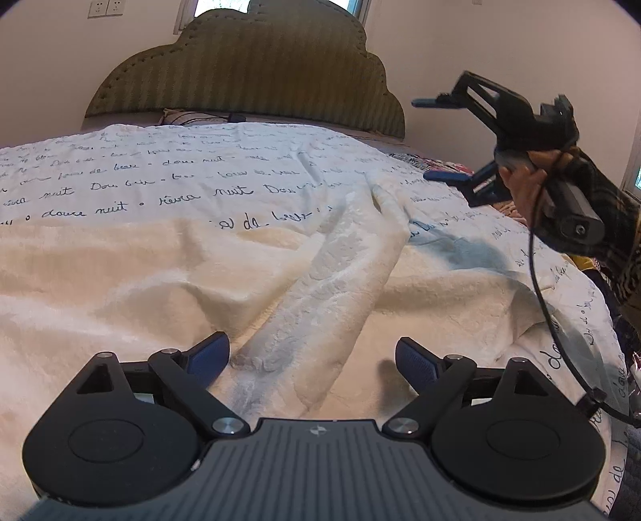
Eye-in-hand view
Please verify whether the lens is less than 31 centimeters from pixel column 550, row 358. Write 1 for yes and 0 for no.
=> 1
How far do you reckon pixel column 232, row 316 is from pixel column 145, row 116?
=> Approx. 141.2 centimeters
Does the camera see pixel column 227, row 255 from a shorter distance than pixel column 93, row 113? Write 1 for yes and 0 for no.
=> 1
